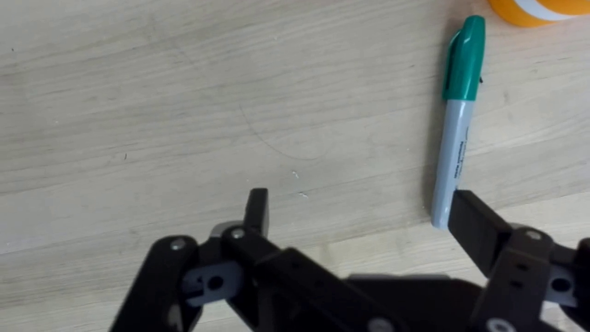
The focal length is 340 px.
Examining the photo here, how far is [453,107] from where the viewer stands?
0.724ft

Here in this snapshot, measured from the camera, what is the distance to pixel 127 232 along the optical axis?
0.820ft

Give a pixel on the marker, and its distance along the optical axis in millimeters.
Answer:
(454, 138), 224 millimeters

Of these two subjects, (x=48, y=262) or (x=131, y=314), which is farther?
(x=48, y=262)

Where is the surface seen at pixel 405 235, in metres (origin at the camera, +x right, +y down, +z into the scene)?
(0.079, 0.050, 0.248)

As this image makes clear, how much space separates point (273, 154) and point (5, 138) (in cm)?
18.9

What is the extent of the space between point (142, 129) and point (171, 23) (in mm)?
74

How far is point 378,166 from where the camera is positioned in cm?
23.9

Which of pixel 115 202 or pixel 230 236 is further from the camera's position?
pixel 115 202

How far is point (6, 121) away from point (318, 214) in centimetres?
22.8

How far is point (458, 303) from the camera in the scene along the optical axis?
3.42 inches

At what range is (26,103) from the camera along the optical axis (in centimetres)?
23.4

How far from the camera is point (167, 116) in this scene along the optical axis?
0.23 metres

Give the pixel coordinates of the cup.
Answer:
(534,11)

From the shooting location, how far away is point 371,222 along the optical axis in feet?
0.81

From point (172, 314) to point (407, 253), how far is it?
205mm

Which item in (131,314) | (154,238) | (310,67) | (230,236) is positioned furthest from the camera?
(154,238)

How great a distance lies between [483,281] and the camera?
0.26 meters

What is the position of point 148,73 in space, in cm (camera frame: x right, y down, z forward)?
(-10.1, -6.4, 22.9)
